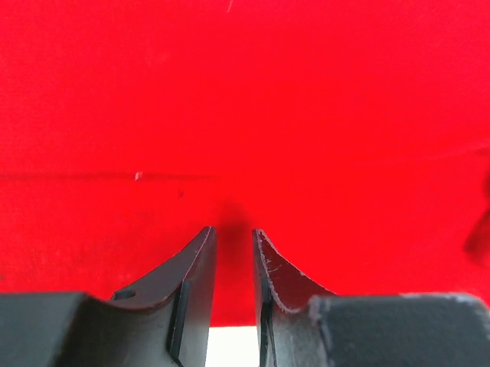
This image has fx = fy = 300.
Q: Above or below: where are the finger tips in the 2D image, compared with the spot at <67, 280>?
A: In the 2D image, the finger tips are above the spot at <67, 280>.
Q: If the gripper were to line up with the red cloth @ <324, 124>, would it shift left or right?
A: The red cloth @ <324, 124>? right.
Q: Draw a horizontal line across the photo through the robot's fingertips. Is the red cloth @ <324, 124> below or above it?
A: In the photo, the red cloth @ <324, 124> is above the robot's fingertips.
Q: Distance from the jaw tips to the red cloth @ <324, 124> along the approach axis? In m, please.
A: 0.054 m ahead.
